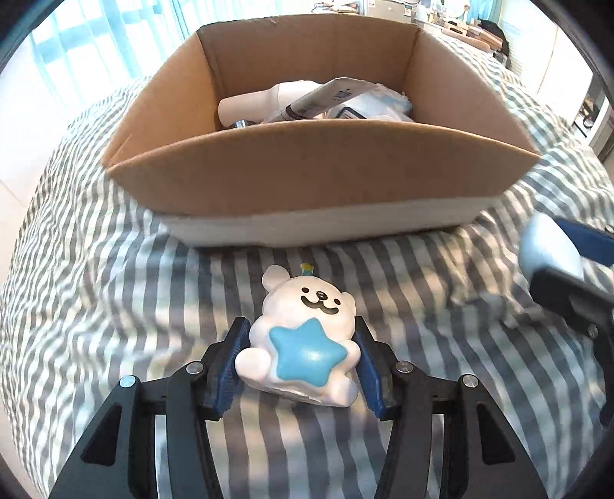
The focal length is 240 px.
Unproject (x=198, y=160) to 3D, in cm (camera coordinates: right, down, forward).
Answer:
(-3.3, -3.3, 6.7)

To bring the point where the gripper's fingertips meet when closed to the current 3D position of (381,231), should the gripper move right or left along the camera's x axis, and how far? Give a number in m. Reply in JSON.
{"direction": "right", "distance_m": 0.050}

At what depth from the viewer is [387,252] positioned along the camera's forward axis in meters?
0.152

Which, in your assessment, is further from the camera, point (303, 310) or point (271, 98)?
point (271, 98)

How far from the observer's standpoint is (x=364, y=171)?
81 millimetres

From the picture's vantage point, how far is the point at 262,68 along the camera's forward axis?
0.563 ft

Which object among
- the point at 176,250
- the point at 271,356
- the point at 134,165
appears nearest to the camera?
the point at 134,165

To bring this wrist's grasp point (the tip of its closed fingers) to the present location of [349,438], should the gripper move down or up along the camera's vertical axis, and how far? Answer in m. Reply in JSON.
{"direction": "down", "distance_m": 0.072}

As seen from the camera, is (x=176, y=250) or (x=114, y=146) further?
(x=176, y=250)

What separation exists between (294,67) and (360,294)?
22.0 centimetres

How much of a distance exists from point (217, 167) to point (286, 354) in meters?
0.070

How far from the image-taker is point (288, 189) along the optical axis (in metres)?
0.088

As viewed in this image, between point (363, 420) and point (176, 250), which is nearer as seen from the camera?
point (363, 420)

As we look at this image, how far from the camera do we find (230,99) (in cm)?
17.7

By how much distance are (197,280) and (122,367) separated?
0.074 m

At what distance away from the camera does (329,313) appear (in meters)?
0.095

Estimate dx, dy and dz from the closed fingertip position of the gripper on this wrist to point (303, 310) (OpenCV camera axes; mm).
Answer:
(2, -15, -37)

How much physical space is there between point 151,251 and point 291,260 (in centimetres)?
9.9

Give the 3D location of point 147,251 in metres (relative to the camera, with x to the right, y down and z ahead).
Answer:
(-0.106, -0.006, 0.139)

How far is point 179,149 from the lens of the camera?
61 mm

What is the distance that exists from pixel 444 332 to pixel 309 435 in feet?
0.365

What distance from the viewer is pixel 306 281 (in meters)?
0.108

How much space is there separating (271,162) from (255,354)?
0.069 metres

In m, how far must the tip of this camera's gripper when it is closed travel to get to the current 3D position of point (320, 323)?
0.042

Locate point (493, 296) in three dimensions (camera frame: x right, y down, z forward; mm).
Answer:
(140, 26, 125)

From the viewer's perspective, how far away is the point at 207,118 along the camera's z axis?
0.536 feet

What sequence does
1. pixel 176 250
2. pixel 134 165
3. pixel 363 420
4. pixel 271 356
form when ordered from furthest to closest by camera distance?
pixel 176 250 → pixel 363 420 → pixel 271 356 → pixel 134 165
